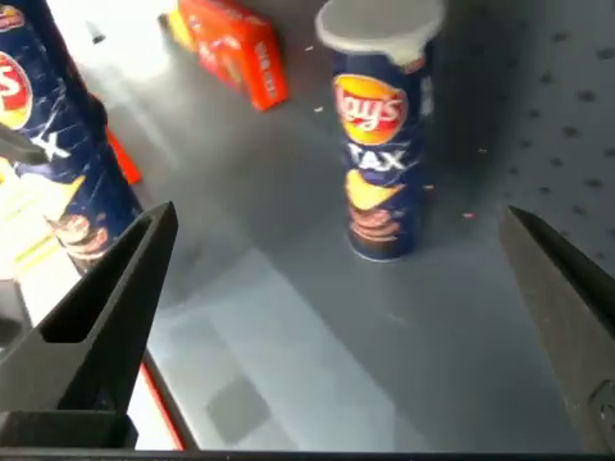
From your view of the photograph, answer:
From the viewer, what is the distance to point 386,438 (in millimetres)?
300

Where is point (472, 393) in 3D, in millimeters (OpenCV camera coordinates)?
(122, 121, 308)

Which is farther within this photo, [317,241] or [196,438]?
[317,241]

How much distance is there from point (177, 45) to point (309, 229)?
0.434 meters

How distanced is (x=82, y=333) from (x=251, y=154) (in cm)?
42.2

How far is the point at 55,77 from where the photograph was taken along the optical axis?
0.224 meters

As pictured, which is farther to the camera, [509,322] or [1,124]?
[509,322]

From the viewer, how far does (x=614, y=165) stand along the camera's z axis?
9.33 inches

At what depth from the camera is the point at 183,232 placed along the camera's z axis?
438 millimetres

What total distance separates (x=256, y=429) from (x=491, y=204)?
25.8cm

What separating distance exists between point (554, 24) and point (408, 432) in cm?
27.4

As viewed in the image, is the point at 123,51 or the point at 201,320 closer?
the point at 201,320

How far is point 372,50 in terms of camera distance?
0.220 metres

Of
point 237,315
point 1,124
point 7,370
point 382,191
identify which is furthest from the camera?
point 237,315

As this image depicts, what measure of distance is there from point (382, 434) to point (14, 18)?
1.086 feet

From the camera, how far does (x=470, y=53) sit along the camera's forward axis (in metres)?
0.273

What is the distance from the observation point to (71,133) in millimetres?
246

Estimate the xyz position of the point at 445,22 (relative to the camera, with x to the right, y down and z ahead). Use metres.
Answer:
(0.091, -0.138, 0.274)

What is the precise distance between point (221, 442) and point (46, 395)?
284mm

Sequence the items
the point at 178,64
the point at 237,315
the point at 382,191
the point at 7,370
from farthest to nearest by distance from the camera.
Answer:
the point at 178,64 → the point at 237,315 → the point at 382,191 → the point at 7,370

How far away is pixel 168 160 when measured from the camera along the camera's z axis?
505 millimetres

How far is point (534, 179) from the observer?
290 mm

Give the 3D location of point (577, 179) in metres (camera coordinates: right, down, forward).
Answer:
(0.172, -0.032, 0.263)
